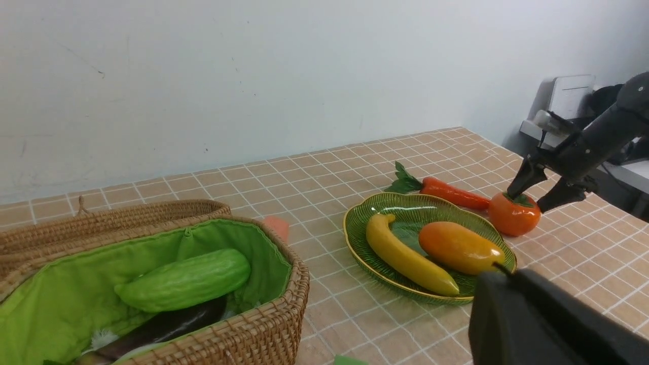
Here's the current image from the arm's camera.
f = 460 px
Operator: I'd like the distance from the camera to the spot at <29, 55>.
[A] 12 in
[B] 6 in
[C] 23 in
[D] 3 in
Robot: C
Operator: Give the depth of the spot at <170, 343> relative to the camera.
[A] 6 in
[B] 30 in
[C] 3 in
[D] 14 in
Robot: D
Operator: From where this photo was taken, how far away is the spot at <316, 292>?
[A] 12 in
[B] 23 in
[C] 46 in
Robot: B
Operator: Let me check the distance from the spot at <14, 187> to the spot at <316, 292>.
[A] 39 in
[B] 181 in
[C] 84 in
[D] 18 in
Robot: D
Operator: Which is further off, the spot at <570, 270> or the spot at <165, 328>?
[A] the spot at <165, 328>
[B] the spot at <570, 270>
Robot: B
Operator: The spot at <14, 187> and the spot at <547, 14>: how much farther off is the second one?
[A] 19 in
[B] 39 in
Robot: A
